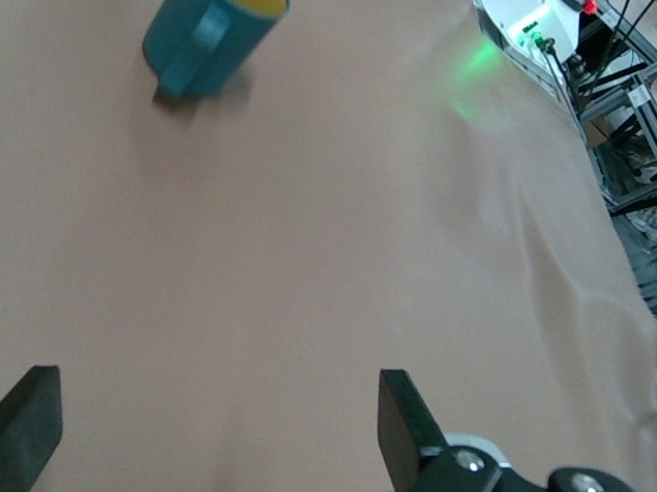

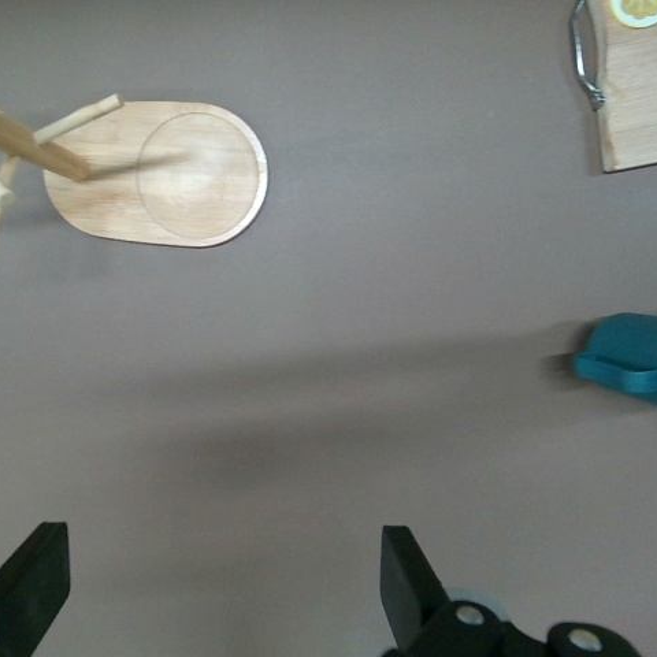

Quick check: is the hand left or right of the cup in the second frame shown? left
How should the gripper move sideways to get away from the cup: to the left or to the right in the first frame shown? right
